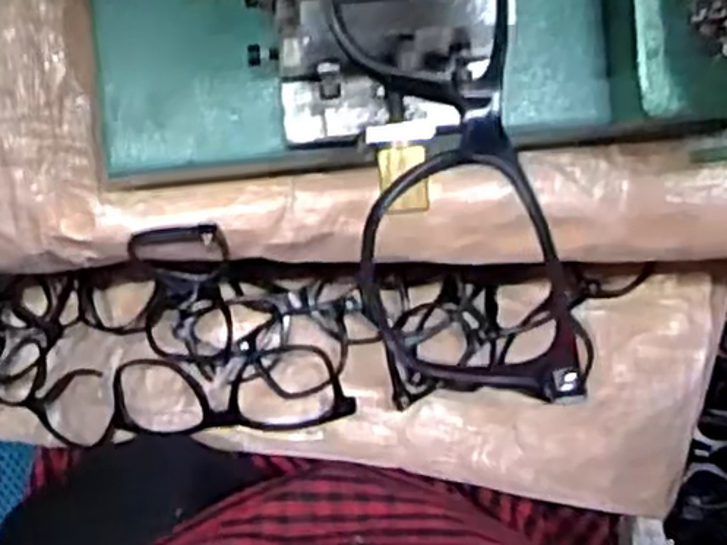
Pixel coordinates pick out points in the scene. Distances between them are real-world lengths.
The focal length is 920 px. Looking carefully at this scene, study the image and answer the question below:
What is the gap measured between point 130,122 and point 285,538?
18.2 centimetres

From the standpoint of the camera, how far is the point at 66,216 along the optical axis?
0.410 metres

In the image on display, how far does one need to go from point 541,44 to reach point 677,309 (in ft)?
0.745

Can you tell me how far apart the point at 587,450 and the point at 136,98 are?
1.020 ft

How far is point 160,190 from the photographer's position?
420 millimetres

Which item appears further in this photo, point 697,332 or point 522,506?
point 697,332

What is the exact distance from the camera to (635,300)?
56.1 centimetres

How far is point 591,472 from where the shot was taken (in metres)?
0.523

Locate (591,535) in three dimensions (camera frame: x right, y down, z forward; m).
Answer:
(0.124, 0.146, 0.529)

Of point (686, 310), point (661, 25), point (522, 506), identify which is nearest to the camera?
point (661, 25)

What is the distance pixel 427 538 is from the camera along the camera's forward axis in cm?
36.5

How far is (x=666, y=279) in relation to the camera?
1.865 ft

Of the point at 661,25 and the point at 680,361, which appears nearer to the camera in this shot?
the point at 661,25

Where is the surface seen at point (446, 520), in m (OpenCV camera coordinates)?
(0.033, 0.102, 0.383)

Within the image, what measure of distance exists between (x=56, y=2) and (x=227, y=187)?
112 mm

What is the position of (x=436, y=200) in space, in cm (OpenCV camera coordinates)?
(3.1, -3.2, 42.7)

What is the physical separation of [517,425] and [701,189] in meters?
0.158

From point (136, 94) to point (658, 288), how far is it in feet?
1.096

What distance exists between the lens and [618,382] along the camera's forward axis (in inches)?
21.44

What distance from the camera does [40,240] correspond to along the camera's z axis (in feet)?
1.356

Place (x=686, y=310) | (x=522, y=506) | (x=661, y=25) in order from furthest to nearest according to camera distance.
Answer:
1. (x=686, y=310)
2. (x=522, y=506)
3. (x=661, y=25)

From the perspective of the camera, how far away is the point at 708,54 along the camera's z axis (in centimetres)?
37.8
